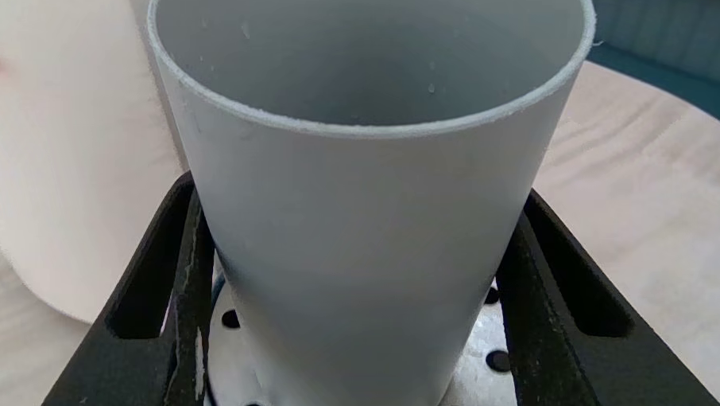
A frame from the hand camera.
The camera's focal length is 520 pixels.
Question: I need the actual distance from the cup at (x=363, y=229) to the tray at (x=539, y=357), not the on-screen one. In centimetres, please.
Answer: It comes to 4.6 centimetres.

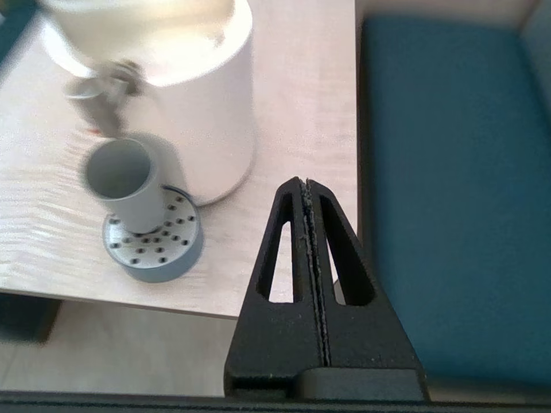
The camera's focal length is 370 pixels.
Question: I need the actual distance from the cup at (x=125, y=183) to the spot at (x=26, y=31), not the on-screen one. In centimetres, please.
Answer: It comes to 114.3 centimetres.

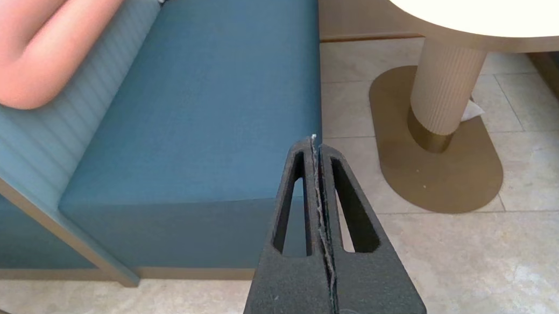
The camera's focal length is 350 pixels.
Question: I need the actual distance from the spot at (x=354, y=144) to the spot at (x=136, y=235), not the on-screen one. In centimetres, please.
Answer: It comes to 81.1 centimetres.

